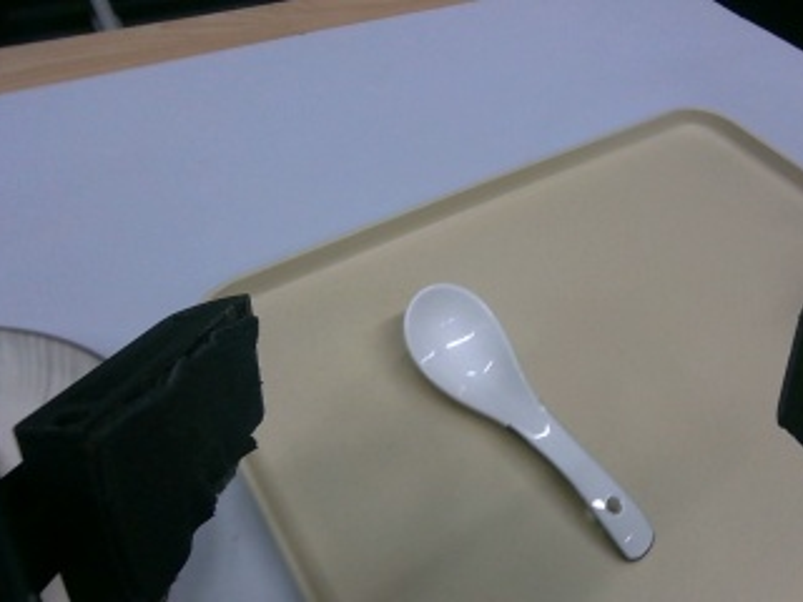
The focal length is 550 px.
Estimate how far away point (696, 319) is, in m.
0.283
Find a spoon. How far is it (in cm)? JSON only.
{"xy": [460, 344], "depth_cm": 23.9}
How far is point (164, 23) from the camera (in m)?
0.440
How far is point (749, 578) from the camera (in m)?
0.206
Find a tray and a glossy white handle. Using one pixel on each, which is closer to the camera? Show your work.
Tray: pixel (648, 249), depth ≈ 31.1 cm
Glossy white handle: pixel (611, 505), depth ≈ 21.3 cm
Compare the depths: 21.3 < 31.1
Answer: glossy white handle
